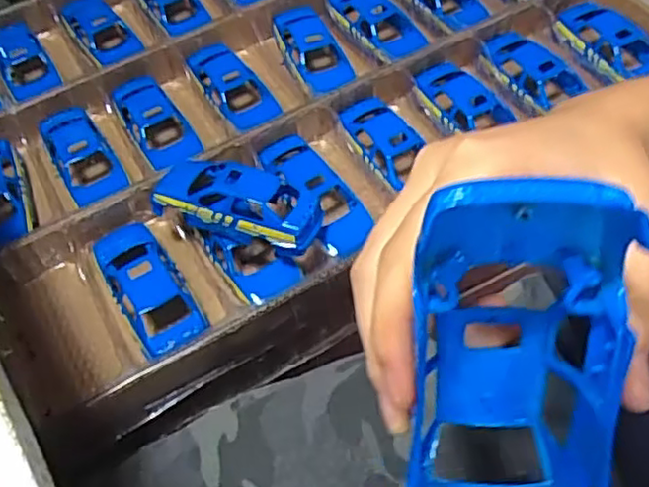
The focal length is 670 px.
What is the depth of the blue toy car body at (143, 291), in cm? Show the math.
Edge pixels: (115, 230), (181, 347)
Physical span ≈ 10.1 cm
Apparent span = √((181 - 115)² + (347 - 230)²) = 134 px
Depth = focal length · physical span / apparent span = 670 · 10.1 / 134 = 50.5 cm
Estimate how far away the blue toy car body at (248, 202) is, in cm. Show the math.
Edge pixels: (157, 181), (321, 223)
Physical span ≈ 12.9 cm
Apparent span = √((321 - 157)² + (223 - 181)²) = 169 px
Depth = focal length · physical span / apparent span = 670 · 12.9 / 169 = 51.1 cm
